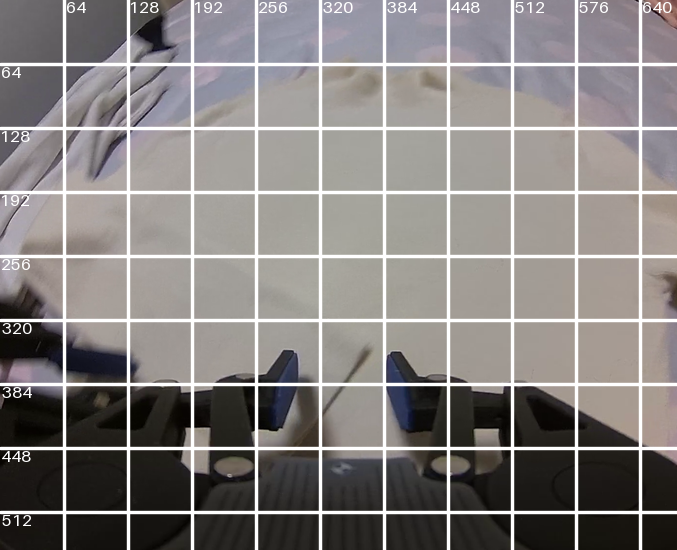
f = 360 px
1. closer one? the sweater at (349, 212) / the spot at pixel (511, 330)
the spot at pixel (511, 330)
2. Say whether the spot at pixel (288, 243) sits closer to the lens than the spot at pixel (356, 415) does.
no
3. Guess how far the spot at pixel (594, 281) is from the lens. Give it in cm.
approx. 18.2 cm
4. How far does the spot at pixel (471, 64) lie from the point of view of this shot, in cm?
approx. 32.9 cm
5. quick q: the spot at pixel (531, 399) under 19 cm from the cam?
yes
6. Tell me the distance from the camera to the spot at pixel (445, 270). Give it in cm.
approx. 20.4 cm
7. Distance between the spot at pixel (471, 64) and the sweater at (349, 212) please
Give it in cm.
approx. 24.7 cm
